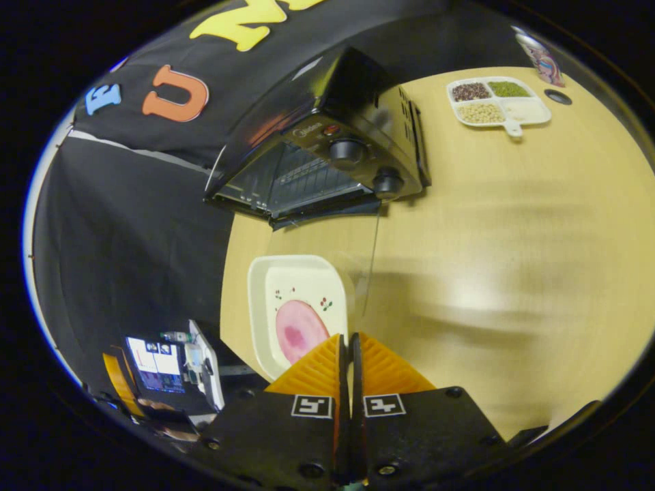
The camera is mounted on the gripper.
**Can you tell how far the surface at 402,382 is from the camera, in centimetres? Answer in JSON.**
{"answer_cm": 7.4}

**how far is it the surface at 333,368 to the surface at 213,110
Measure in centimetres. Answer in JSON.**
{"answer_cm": 69.1}

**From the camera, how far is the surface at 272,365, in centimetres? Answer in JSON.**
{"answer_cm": 19.4}

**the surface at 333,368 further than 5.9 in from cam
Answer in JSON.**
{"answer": false}

